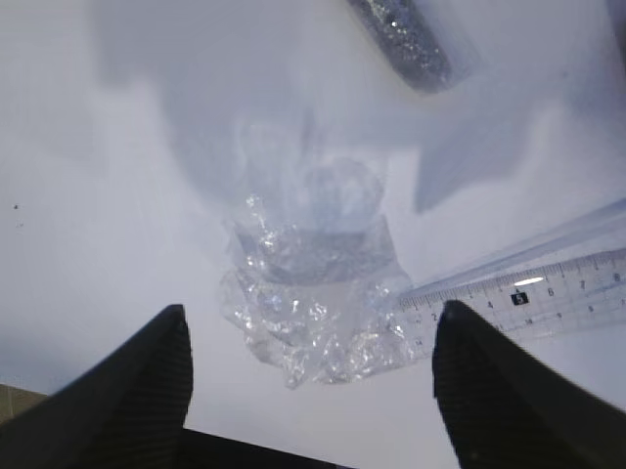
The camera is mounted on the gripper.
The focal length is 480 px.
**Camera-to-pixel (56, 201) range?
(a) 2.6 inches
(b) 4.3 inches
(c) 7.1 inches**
c

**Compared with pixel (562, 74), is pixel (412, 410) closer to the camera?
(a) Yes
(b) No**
b

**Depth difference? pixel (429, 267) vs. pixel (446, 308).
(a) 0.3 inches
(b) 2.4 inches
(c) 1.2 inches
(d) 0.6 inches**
b

